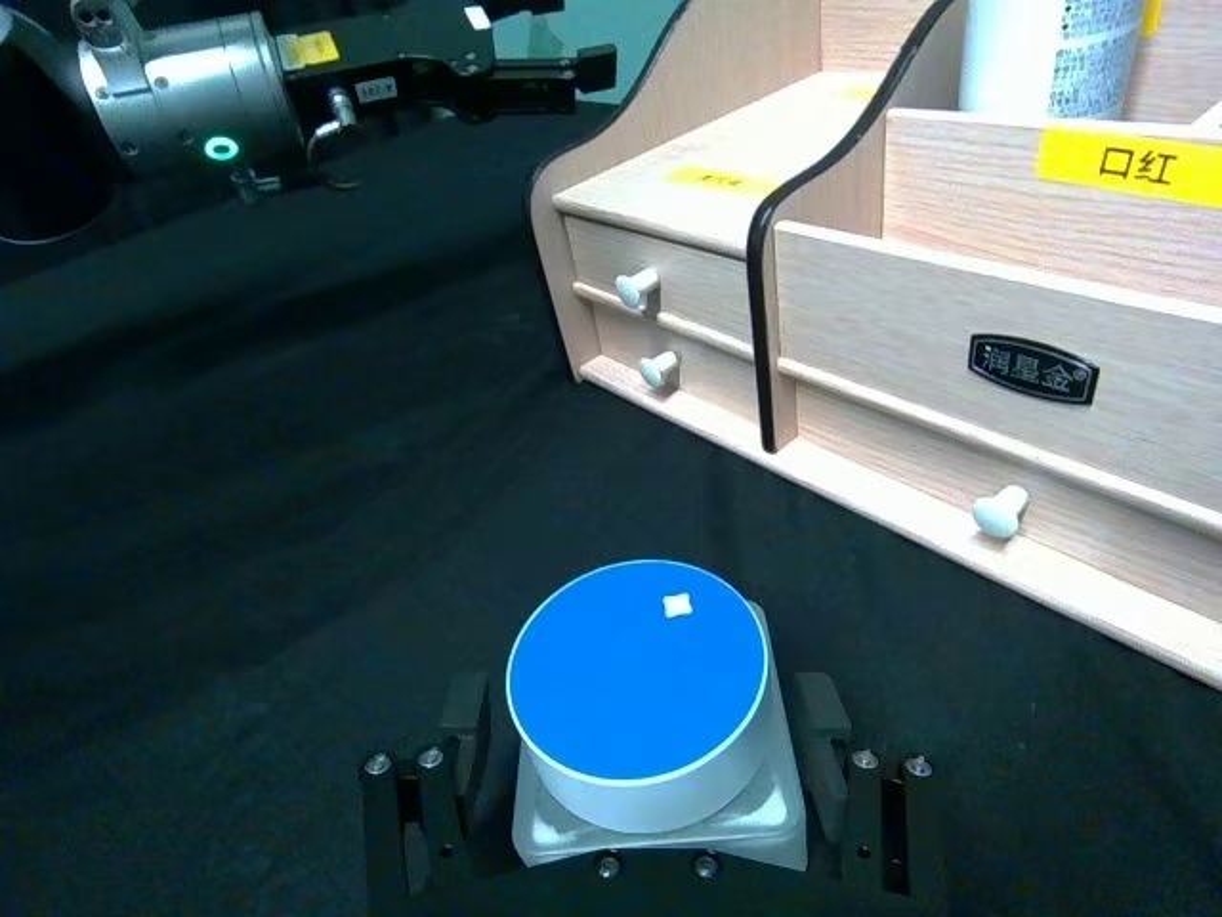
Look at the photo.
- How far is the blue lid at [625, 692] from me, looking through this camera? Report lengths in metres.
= 0.148
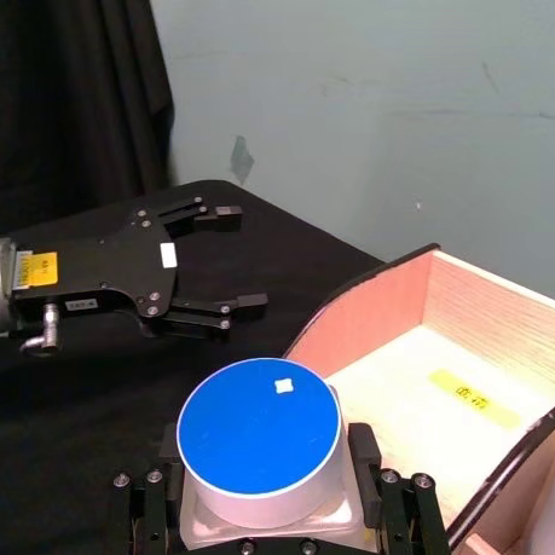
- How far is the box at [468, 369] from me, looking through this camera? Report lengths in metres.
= 0.271
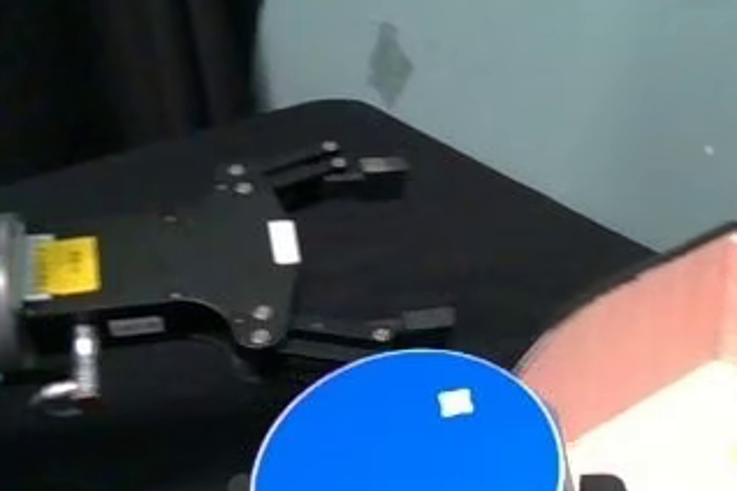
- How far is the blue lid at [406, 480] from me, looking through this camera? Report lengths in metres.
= 0.133
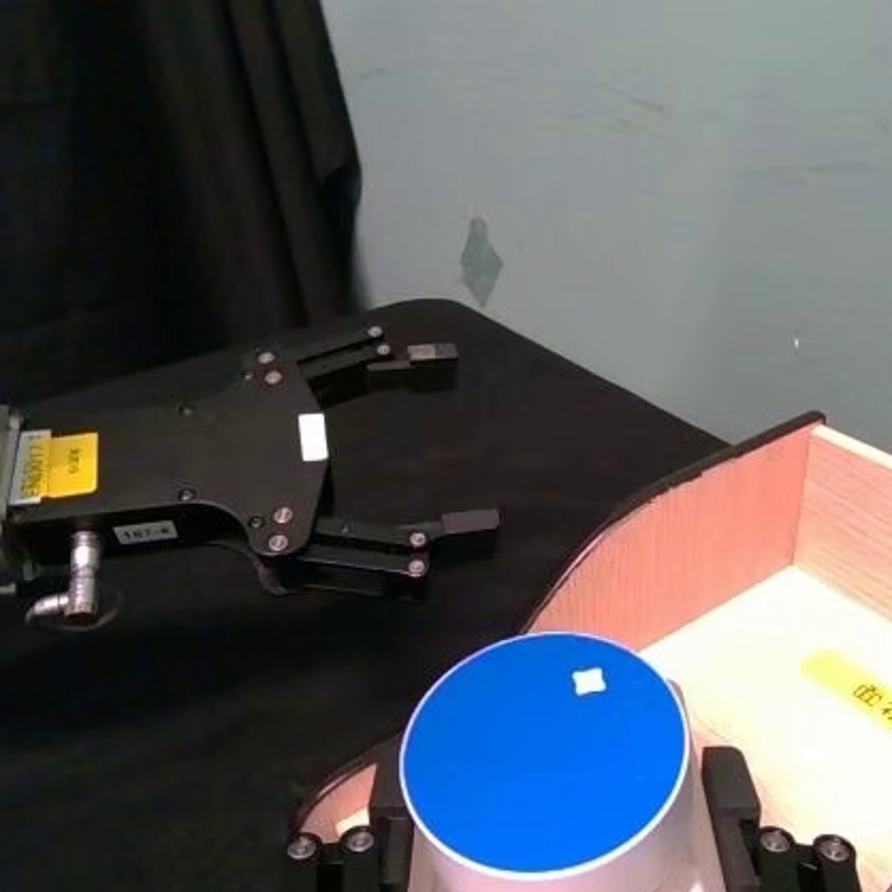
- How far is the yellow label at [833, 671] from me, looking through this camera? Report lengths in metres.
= 0.248
